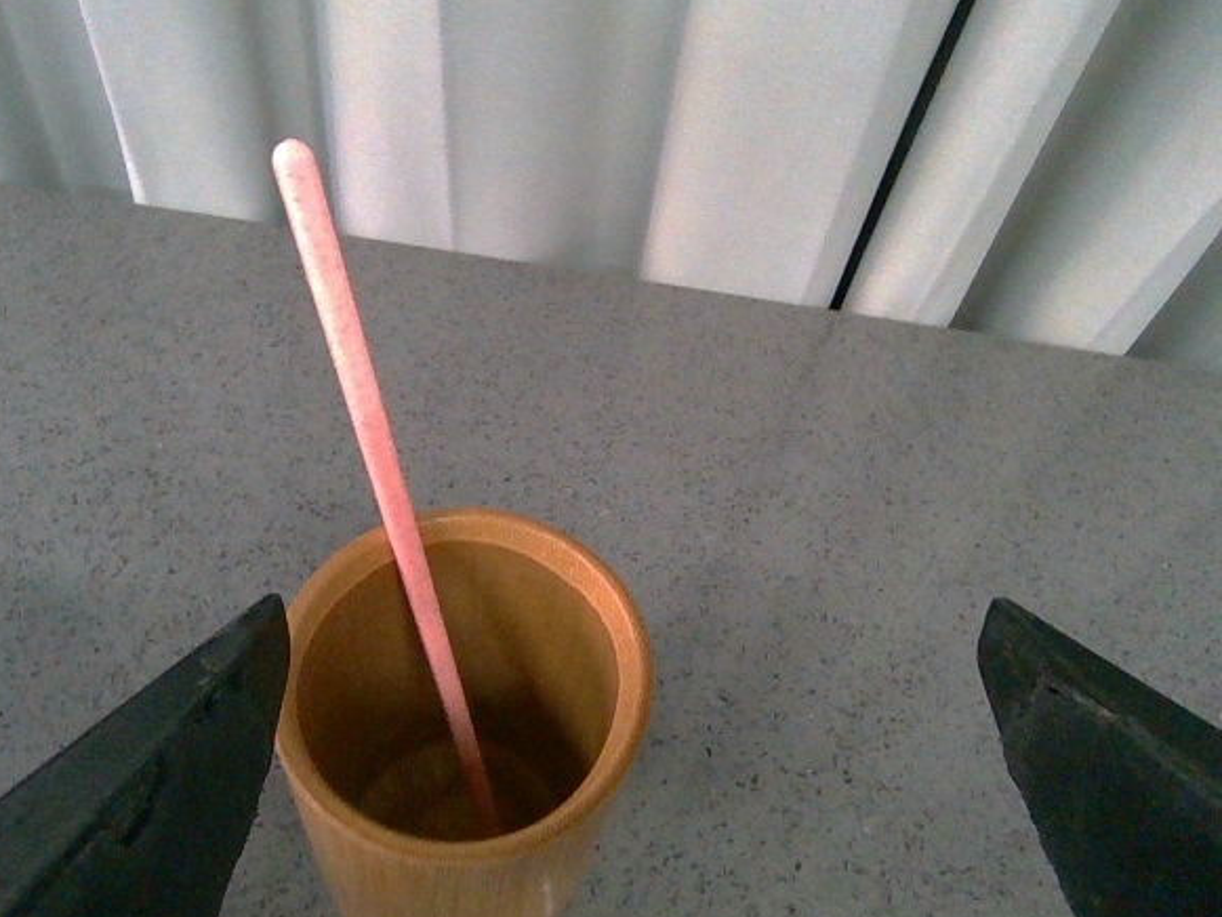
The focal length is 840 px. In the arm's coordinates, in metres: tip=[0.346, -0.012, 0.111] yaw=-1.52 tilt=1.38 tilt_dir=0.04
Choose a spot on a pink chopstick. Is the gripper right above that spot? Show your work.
Pink chopstick: at (293, 162)
Going straight down, the gripper lands at: (560, 868)
Error right in the image ~ -0.058 m
Error up in the image ~ 0.089 m
Image right, in the arm's axes = (cos(yaw), sin(yaw)) = (cos(-1.52), sin(-1.52)) = (0.051, -0.999)
Image up, in the arm's axes = (-sin(yaw), cos(yaw)) = (0.999, 0.051)
Move = error right * image right + error up * image up = -0.058 * (0.051, -0.999) + 0.089 * (0.999, 0.051) = (0.086, 0.062) m
Target = tip + move = (0.346, -0.012) + (0.086, 0.062) = (0.432, 0.050) m
Length of the move = sqrt(0.086**2 + 0.062**2) = 0.106 m
Lined up (within 0.02 m)? 0.106 >= 0.02, so no
